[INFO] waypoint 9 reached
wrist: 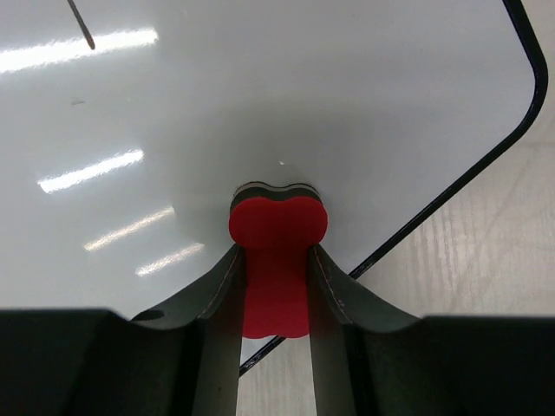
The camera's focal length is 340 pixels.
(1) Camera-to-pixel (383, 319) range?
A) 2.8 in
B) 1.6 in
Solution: A
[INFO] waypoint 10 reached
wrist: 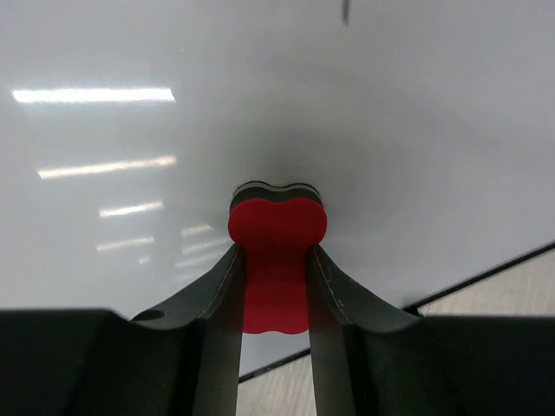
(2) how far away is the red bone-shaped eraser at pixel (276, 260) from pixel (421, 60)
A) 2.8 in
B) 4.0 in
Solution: B
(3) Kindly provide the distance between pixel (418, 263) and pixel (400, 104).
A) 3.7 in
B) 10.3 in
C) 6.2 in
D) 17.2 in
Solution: A
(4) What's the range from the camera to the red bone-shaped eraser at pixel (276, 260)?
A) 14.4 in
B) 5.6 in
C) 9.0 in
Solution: B
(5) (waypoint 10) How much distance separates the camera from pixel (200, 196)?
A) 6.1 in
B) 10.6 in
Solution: A
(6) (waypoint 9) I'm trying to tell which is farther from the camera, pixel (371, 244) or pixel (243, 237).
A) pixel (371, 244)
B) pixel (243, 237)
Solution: A
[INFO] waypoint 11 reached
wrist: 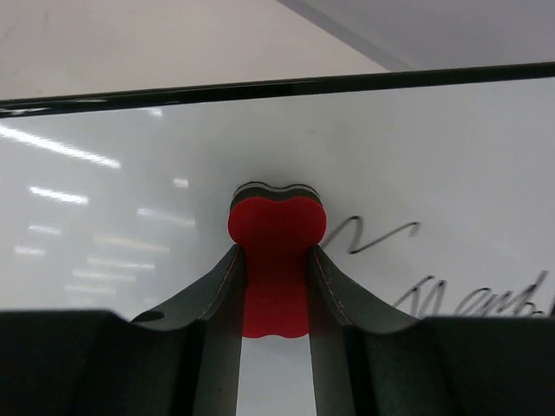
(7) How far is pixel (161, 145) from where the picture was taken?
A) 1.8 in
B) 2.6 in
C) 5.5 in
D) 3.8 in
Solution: C
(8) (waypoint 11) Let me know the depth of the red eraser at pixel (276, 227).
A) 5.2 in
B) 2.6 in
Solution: A
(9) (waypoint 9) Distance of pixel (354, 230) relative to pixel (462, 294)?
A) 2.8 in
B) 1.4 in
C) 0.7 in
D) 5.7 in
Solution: A
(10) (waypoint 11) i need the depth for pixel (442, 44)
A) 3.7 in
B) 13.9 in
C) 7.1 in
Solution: B
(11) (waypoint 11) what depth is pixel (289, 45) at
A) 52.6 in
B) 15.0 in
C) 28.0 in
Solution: B
